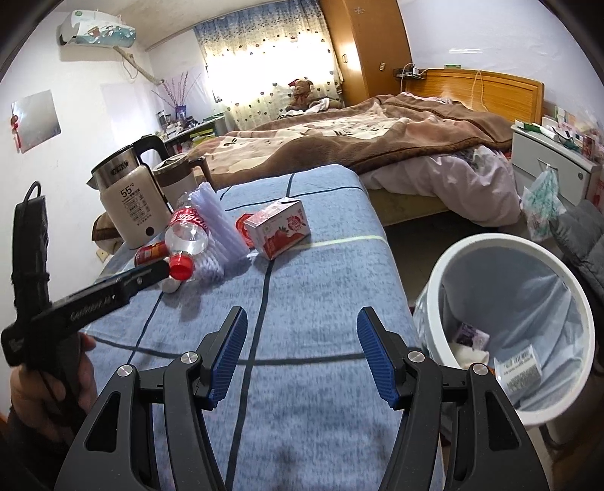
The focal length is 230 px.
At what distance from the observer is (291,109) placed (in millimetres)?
2292

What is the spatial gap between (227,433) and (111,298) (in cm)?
13.3

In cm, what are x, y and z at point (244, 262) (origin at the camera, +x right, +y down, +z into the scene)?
(-7.3, 1.1, 30.0)

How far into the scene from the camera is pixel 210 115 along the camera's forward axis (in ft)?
7.431

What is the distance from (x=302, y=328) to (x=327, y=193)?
26.6 centimetres

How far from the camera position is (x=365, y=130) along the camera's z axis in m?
0.968

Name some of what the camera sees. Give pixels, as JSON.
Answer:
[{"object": "bed", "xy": [377, 136]}, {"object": "nightstand", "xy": [547, 158]}, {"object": "grey chair", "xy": [581, 234]}, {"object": "white bin", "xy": [505, 249]}]

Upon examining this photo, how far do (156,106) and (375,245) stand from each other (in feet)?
9.779

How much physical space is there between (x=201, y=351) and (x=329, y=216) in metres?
0.288

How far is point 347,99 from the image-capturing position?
2.226 metres

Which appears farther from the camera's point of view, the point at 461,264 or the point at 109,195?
the point at 109,195

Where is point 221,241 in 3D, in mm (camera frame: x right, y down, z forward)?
(-100, -15, 282)

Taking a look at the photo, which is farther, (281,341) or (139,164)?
(139,164)

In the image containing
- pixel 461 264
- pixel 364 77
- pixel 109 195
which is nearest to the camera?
pixel 461 264

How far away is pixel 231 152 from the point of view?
3.936 ft

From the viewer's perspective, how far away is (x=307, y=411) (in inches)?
5.72

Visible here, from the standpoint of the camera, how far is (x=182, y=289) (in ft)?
0.937

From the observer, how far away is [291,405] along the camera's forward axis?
151 mm
